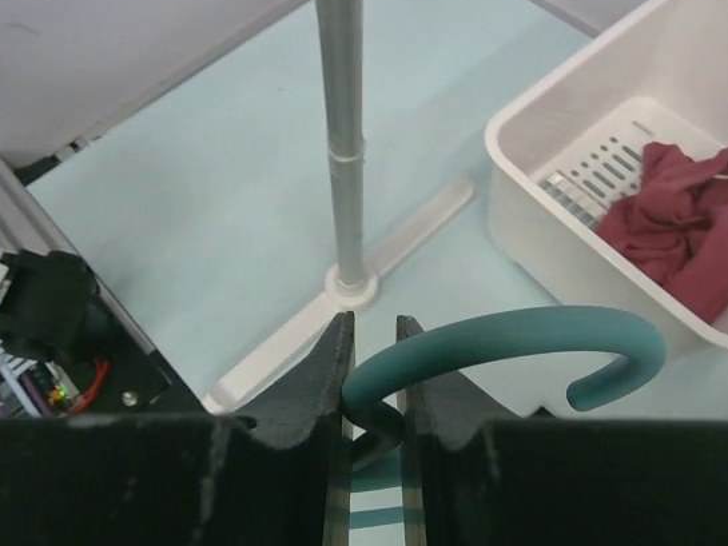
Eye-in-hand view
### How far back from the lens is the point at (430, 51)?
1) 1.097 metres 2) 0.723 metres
2

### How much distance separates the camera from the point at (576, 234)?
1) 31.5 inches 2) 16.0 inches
2

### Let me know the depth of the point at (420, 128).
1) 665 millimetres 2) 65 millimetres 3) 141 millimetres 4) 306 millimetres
1

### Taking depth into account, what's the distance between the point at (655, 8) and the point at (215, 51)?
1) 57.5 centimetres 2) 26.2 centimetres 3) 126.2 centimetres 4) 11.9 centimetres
1

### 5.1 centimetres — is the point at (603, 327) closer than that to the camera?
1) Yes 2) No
2

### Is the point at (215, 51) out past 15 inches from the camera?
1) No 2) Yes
2

